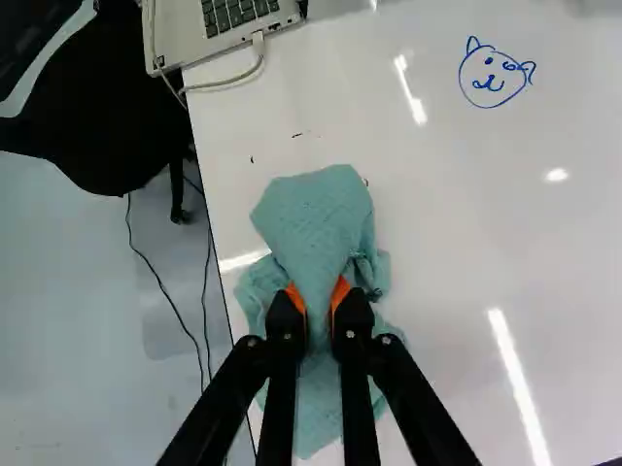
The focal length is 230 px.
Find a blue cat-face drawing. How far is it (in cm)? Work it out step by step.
Location: (491, 77)
Endpoints: (461, 65), (520, 90)
Apparent size = √((520 - 461)² + (90 - 65)²) = 64 px
Physical size ≈ 7.0 cm
Distance = focal length · physical size / apparent size = 230 · 7.0 / 64 = 25.2 cm
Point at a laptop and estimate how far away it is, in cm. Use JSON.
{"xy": [195, 29], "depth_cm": 30.8}
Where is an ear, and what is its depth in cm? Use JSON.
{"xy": [473, 43], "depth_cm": 26.3}
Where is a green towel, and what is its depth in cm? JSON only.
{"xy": [312, 217], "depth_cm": 15.0}
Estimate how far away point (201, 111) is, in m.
0.301
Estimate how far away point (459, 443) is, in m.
0.079
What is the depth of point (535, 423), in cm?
20.3
